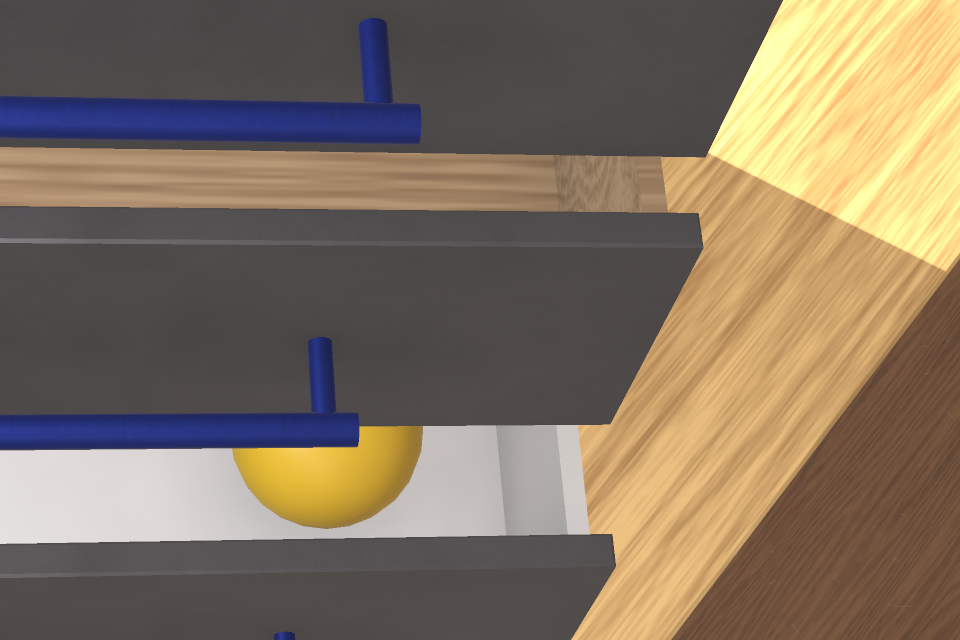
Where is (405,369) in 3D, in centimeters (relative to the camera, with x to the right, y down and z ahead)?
(-2.4, 1.6, 75.8)

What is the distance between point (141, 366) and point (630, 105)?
184 millimetres

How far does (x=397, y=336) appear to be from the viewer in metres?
0.735

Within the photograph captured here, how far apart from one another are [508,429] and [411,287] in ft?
0.788

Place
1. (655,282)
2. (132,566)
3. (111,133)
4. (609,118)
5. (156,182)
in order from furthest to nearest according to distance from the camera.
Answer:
(156,182) → (132,566) → (655,282) → (609,118) → (111,133)

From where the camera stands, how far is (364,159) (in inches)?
33.16

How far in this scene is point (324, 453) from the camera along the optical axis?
34.46 inches

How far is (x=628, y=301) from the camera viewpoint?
0.726m

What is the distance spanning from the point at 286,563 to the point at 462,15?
23.9 cm

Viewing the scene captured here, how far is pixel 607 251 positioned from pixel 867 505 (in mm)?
1265

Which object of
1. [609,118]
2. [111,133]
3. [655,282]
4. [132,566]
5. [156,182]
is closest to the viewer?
[111,133]

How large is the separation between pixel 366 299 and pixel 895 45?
0.644m

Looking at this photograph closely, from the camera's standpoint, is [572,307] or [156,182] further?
[156,182]

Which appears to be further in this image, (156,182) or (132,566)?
(156,182)

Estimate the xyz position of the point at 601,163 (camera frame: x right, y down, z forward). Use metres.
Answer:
(0.041, -0.052, 0.783)

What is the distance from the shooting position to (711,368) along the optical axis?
3.840 feet

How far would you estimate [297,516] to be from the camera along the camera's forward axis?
894mm

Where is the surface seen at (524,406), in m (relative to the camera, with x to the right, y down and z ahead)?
(0.015, 0.029, 0.792)

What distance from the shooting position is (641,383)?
45.66 inches

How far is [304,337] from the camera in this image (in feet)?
2.396

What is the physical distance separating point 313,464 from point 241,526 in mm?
64

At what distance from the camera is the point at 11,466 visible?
0.920m
